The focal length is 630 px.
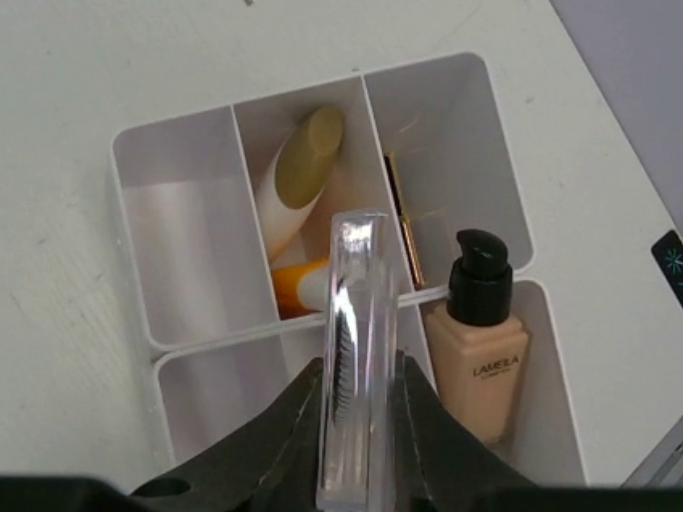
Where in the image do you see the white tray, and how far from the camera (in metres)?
[181,251], 0.335 metres

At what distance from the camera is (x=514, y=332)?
23.1cm

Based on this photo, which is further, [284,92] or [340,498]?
[284,92]

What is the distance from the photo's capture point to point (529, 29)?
1.507ft

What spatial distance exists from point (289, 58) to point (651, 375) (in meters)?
0.33

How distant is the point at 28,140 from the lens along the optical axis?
0.32 metres

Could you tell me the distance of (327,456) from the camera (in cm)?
12.3

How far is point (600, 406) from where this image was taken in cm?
41.3

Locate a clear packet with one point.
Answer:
(360, 311)

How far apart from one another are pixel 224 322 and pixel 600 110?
12.75 inches

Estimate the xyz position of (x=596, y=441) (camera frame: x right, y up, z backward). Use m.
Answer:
(0.173, -0.126, -0.407)

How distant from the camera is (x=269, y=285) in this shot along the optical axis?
10.00 inches

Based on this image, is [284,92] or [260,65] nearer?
[284,92]

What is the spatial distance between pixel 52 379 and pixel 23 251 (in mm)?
62

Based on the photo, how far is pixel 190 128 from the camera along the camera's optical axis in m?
0.28

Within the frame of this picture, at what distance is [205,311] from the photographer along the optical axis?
1.089 ft

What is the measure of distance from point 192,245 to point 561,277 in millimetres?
246

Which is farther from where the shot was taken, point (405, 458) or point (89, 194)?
point (89, 194)

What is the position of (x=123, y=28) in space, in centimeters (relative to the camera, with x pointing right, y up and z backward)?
(-11.6, 12.1, -35.3)
